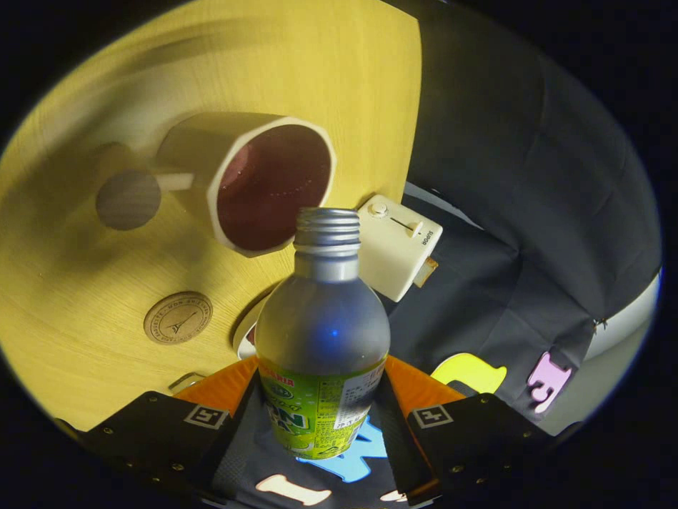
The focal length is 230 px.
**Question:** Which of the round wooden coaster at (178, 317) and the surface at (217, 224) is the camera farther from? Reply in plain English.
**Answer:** Measured from the camera, the farther of the round wooden coaster at (178, 317) and the surface at (217, 224) is the round wooden coaster at (178, 317).

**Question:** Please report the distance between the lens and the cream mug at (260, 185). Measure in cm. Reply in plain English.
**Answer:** From the viewpoint of this photo, the cream mug at (260, 185) is 14.3 centimeters away.

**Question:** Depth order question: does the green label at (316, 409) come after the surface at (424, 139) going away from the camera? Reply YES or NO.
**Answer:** NO

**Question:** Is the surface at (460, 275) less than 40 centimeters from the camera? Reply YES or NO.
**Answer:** NO

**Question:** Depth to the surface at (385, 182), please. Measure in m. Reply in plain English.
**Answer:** The distance between the lens and the surface at (385, 182) is 0.443 meters.

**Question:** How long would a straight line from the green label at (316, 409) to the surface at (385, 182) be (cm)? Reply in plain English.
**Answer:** distance from the green label at (316, 409) to the surface at (385, 182) is roughly 44.7 centimeters

